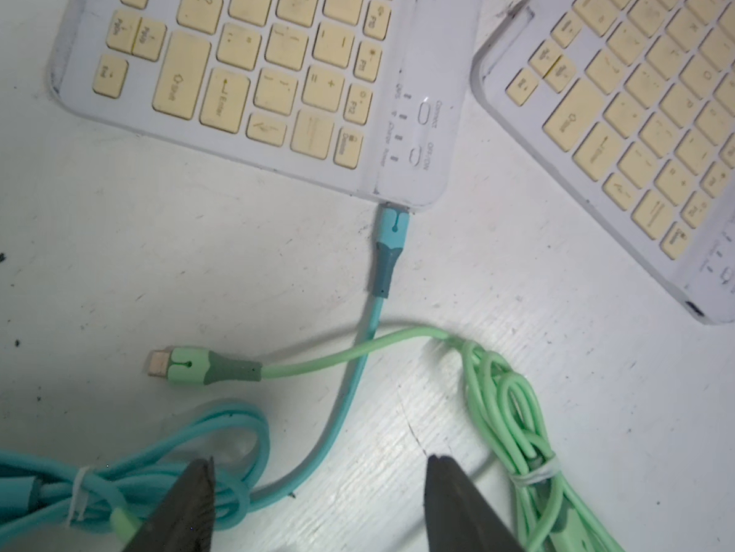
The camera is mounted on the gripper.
Give the lateral move that would center the gripper on the wireless keyboard at (x=268, y=32).
left by 2.2 centimeters
What is the projected distance from the fingertips to the wireless keyboard at (x=268, y=32) along the approach direction?
roughly 11.2 centimeters
Based on the wrist camera, what up or down move of the end effector aligns it with the wireless keyboard at (x=268, y=32)?
up by 8.4 centimeters
